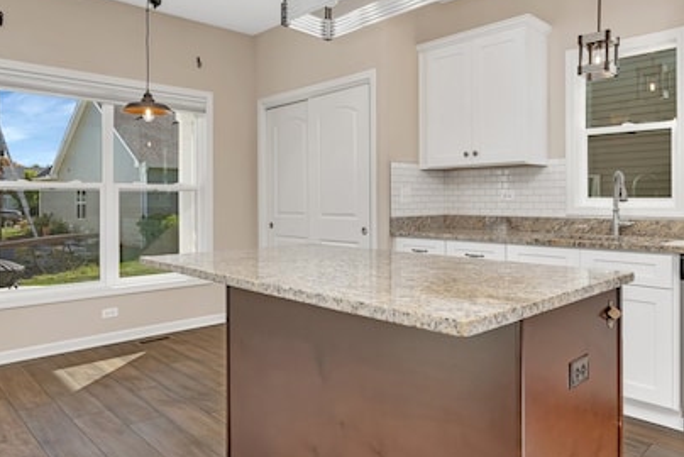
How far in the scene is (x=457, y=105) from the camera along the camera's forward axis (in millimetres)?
3925

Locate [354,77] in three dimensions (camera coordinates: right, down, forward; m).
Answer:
(0.11, -1.21, 4.23)

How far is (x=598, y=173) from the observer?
3.50 m

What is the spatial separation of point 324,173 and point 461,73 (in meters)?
1.45

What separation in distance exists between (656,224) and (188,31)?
4.17 meters

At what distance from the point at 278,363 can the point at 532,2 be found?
3142 millimetres

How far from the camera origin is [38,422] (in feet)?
9.96

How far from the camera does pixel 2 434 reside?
2.91 meters

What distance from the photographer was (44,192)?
4386 mm

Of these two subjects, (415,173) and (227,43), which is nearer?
(415,173)

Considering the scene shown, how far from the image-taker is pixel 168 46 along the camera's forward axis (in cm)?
482

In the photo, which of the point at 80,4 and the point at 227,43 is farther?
the point at 227,43

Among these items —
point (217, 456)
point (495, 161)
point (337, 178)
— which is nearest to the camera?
point (217, 456)

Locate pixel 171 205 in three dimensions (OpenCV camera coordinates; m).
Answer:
(-1.55, -0.22, 5.09)

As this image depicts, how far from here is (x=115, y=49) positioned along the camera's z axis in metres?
4.53

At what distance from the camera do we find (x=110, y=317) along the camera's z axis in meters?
4.62

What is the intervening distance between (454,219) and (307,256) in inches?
94.0

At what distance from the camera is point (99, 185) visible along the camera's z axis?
4598mm

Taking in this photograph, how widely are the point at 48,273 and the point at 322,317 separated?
133 inches

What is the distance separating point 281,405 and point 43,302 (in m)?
2.98

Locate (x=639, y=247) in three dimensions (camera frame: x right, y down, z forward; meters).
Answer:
(1.54, 0.10, 2.65)

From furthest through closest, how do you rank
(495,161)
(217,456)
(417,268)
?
(495,161), (217,456), (417,268)
